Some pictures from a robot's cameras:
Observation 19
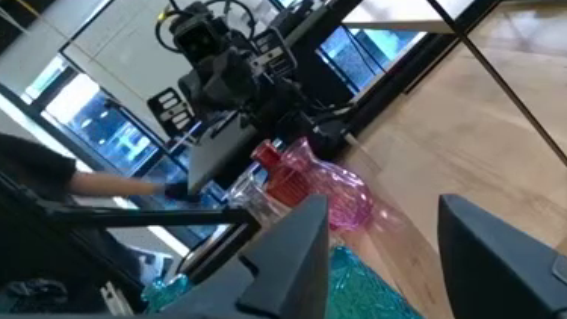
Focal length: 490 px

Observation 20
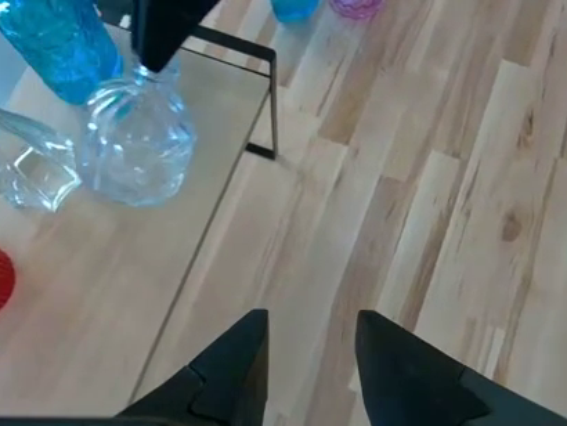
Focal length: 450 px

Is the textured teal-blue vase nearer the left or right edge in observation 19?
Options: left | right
right

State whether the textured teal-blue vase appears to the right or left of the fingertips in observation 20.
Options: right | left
left

